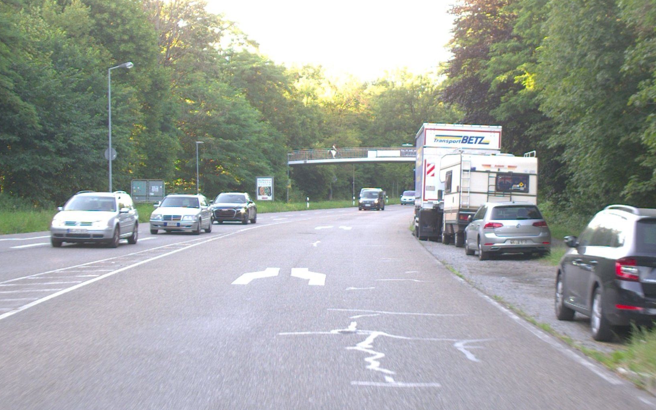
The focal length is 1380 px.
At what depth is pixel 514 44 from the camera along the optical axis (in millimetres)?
57372

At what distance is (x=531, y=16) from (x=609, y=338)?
3868cm

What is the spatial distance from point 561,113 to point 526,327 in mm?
33872

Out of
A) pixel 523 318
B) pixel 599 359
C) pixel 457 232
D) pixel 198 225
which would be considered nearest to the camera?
pixel 599 359

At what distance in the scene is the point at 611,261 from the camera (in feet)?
47.6

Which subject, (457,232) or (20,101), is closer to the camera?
(457,232)

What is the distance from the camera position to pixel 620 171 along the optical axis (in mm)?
44124

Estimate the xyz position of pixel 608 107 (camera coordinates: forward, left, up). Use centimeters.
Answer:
(4405, -891, 308)

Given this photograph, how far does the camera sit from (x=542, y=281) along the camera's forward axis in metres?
25.8

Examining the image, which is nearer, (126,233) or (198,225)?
(126,233)

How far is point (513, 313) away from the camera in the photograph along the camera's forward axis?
58.6 feet

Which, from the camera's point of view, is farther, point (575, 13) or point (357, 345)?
point (575, 13)

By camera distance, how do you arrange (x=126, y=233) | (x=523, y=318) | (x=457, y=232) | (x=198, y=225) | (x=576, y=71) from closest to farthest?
(x=523, y=318), (x=126, y=233), (x=457, y=232), (x=576, y=71), (x=198, y=225)

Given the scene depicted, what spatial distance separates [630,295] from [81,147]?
60.7m

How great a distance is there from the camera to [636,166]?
44017 millimetres

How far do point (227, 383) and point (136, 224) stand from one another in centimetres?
2639

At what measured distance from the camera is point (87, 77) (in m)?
71.3

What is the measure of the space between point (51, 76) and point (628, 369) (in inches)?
2333

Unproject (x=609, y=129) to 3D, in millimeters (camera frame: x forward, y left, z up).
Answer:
(41119, -8372, 2228)

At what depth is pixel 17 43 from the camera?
62.5 m

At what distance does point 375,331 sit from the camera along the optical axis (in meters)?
15.2

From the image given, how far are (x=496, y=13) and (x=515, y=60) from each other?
5.66 m

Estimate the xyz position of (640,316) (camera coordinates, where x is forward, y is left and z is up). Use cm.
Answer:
(1394, -314, -111)
